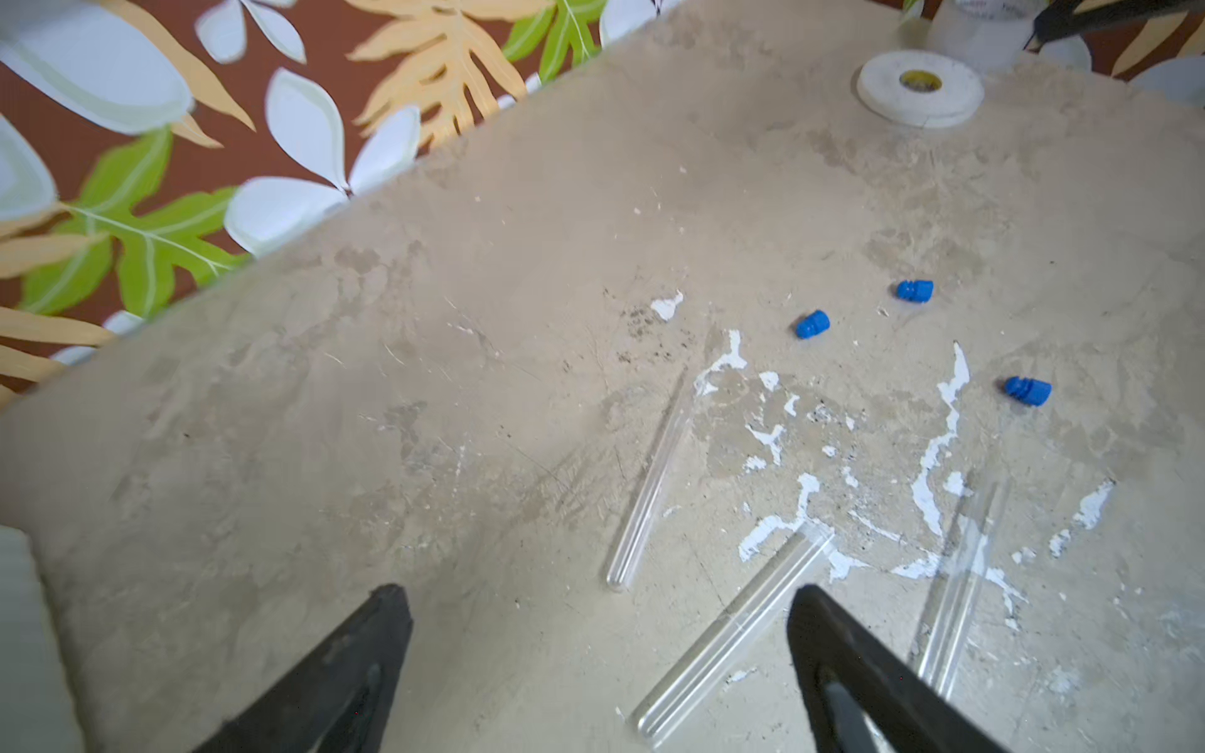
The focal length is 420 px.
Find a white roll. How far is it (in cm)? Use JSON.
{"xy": [918, 87], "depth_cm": 45.5}
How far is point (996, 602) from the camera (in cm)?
24.0
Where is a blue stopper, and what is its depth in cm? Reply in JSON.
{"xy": [1031, 390], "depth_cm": 28.4}
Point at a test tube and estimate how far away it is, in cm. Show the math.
Location: (621, 573)
Edges: (615, 589), (690, 383)
Size in pixels = sqrt((690 - 615)^2 + (589 - 383)^2) = 219 px
True size ≈ 14.1 cm
Depth = focal length * true size / size in pixels = 420 * 14.1 / 219 = 27.0 cm
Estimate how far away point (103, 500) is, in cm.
30.3
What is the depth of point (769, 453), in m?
0.288
